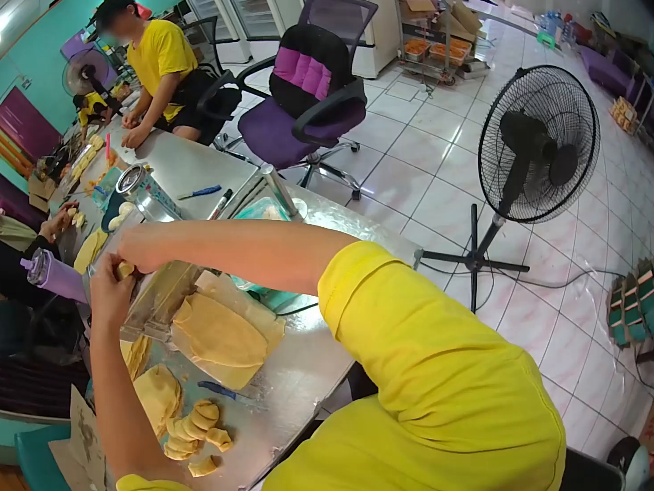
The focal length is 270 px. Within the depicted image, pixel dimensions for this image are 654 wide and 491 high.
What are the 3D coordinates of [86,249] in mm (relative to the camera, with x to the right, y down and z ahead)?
(-782, 9, 634)

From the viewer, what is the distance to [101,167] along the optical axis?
2.775 feet

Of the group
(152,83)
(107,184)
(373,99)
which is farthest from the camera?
(373,99)

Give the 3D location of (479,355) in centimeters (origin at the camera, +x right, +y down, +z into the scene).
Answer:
(9.2, 6.4, 13.5)

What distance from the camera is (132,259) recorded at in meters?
0.308

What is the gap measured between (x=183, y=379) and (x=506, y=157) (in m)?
0.968

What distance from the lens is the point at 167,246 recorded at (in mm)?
300

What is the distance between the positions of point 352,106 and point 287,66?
33.8 cm

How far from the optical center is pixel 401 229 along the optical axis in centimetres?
120.8

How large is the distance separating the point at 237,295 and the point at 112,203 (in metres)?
0.540

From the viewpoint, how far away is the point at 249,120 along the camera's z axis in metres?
1.101

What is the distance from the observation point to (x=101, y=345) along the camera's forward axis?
9.25 inches

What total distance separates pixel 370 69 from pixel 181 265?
186.6 cm

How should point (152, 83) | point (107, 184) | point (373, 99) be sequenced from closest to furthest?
point (107, 184) → point (152, 83) → point (373, 99)

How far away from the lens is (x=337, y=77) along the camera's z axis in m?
0.826

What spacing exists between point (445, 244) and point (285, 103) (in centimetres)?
91.7

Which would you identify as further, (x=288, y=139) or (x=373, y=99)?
(x=373, y=99)

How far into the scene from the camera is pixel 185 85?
3.260ft

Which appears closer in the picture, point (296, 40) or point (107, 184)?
point (107, 184)

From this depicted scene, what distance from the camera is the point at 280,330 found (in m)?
0.481

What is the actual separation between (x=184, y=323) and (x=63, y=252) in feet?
2.713

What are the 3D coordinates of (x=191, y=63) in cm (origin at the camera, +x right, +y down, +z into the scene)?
(-58.7, -82.2, 91.0)
